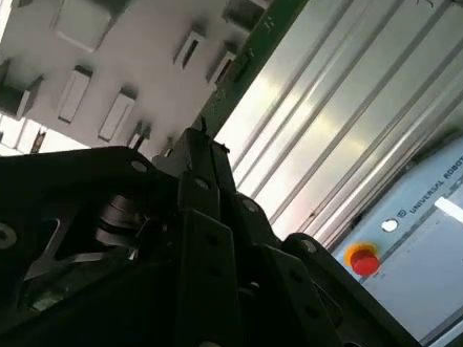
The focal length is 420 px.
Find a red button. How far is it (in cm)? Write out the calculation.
Pixel: (365, 263)
Edge pixels: (351, 262), (379, 262)
Size in the image = 379 - 351 = 28 px
Actual size ≈ 3.0 cm
Distance from the camera = focal length · actual size / size in the image = 420 · 3.0 / 28 = 45.0 cm
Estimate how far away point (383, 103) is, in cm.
41.9
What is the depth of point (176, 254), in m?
0.089
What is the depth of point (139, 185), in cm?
11.3
